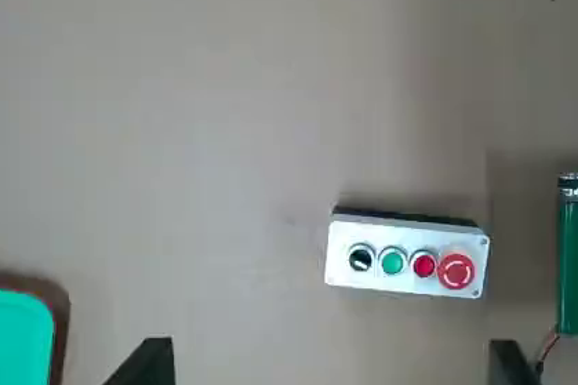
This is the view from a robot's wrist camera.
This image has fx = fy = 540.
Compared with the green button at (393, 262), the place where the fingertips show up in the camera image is lower.
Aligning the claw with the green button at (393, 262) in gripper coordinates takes 3cm to the right and 9cm down.
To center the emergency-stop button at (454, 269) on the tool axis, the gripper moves 10cm to the right and 10cm down.
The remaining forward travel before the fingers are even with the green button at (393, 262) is 39cm.
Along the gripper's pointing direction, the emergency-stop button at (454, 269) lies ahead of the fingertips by 39cm.
